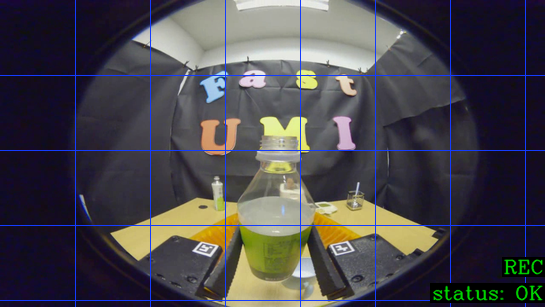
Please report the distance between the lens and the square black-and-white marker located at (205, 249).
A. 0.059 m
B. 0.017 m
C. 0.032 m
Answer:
A
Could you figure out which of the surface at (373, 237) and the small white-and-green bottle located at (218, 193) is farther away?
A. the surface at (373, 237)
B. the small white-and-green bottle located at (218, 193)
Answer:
B
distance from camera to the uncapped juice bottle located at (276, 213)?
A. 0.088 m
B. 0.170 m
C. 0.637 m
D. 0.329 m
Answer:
A
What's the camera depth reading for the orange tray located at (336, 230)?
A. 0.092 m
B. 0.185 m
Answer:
A
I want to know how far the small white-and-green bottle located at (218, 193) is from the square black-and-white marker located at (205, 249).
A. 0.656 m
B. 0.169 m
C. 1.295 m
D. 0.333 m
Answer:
A
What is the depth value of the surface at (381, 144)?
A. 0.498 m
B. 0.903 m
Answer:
B
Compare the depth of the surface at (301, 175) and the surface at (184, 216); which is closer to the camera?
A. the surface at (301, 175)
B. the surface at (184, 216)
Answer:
B
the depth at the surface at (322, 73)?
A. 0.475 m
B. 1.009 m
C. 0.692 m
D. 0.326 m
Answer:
B
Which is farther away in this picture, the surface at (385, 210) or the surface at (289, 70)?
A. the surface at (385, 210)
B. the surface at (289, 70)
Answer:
B
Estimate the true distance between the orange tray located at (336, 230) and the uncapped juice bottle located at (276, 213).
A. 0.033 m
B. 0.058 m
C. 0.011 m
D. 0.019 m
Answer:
B
